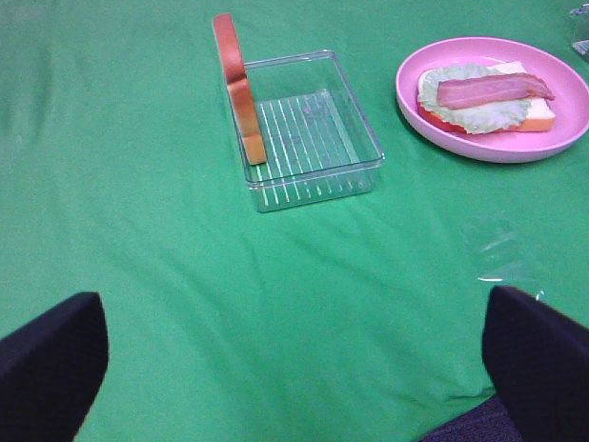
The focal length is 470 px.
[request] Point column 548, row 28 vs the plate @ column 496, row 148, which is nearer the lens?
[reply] Pretty sure it's the plate @ column 496, row 148.
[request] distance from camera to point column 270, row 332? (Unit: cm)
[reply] Depth: 38.5 centimeters.
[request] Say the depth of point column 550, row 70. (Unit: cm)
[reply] The depth is 55.2 centimeters.
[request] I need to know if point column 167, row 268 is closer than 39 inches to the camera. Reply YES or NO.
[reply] YES
